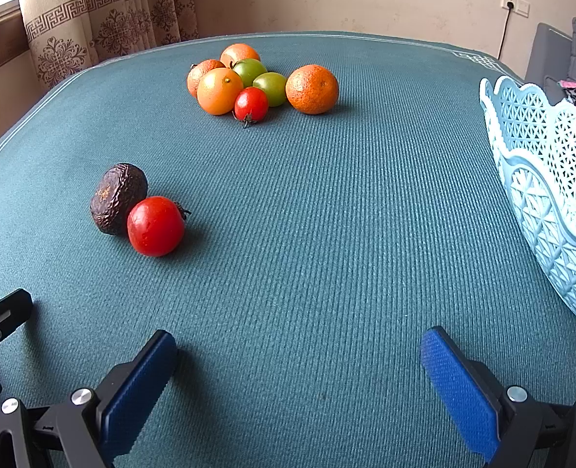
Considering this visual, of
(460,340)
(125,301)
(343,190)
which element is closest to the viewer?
(460,340)

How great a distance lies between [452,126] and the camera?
0.206 meters

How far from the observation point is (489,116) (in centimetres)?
9.4

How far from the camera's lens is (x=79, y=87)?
13.09 inches

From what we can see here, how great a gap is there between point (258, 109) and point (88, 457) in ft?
0.703

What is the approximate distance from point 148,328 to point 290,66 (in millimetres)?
293

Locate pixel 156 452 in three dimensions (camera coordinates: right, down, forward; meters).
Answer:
(-0.051, 0.081, 0.082)

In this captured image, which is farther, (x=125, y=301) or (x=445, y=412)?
(x=125, y=301)

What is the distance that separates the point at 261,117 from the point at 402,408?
20.2cm

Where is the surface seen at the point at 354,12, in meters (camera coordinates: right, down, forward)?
(0.290, -1.020, 1.076)

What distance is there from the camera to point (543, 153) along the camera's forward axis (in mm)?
149

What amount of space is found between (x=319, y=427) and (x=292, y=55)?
1.215 ft

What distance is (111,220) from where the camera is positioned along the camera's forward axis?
0.134 metres

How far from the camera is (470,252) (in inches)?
5.12

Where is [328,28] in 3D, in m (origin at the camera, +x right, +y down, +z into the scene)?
(0.180, -0.962, 1.154)

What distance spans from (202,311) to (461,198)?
15.2 centimetres

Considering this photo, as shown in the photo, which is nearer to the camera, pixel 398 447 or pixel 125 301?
pixel 398 447

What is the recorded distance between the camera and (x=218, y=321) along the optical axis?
117 mm

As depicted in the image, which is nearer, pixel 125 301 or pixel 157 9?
pixel 125 301

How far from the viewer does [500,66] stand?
34.7cm

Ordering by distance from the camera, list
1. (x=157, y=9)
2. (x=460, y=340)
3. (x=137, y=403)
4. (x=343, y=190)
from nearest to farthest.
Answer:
(x=137, y=403)
(x=460, y=340)
(x=343, y=190)
(x=157, y=9)

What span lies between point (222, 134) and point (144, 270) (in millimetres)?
116

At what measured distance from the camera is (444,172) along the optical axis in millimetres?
169
